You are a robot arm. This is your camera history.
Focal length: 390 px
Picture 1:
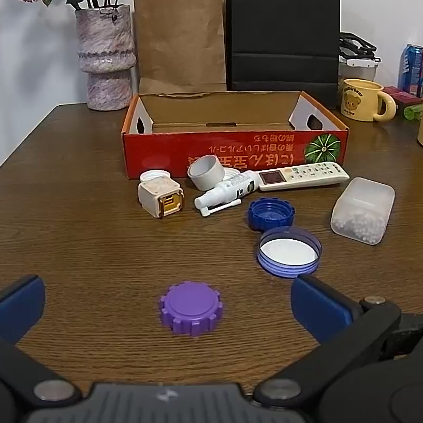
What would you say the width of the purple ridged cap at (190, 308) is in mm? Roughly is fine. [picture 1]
52
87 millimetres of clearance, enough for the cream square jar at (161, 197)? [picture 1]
Yes
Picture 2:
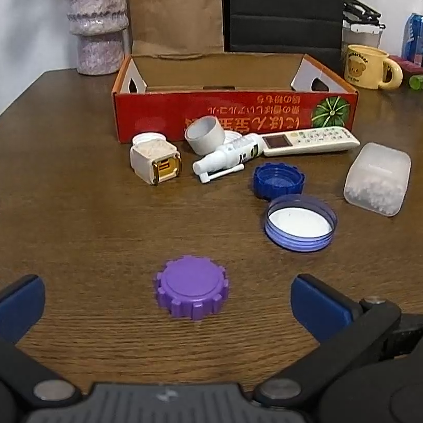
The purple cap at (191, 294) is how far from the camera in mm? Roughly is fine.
259
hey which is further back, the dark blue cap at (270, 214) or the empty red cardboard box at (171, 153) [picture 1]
empty red cardboard box
